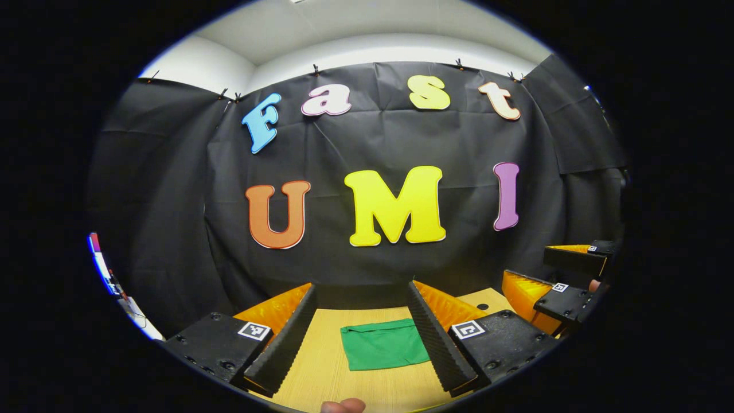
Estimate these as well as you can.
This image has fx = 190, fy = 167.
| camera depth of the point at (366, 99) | 24 inches |
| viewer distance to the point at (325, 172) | 25 inches |
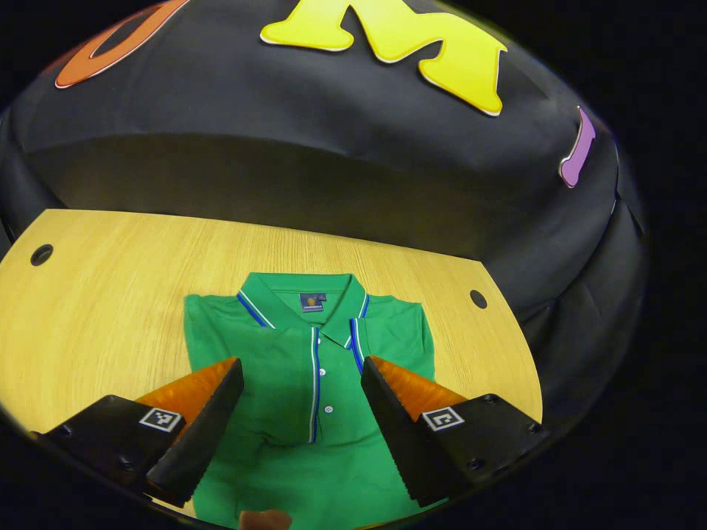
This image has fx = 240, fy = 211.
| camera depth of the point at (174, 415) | 2 inches |
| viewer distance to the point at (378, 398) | 4 inches |
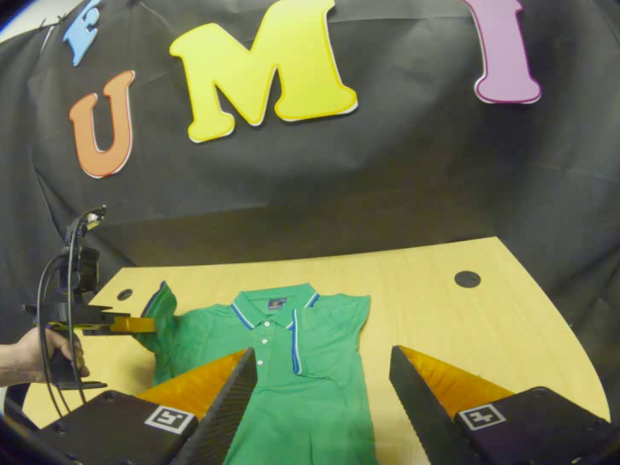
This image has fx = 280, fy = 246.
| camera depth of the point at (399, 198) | 21 inches |
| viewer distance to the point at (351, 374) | 14 inches |
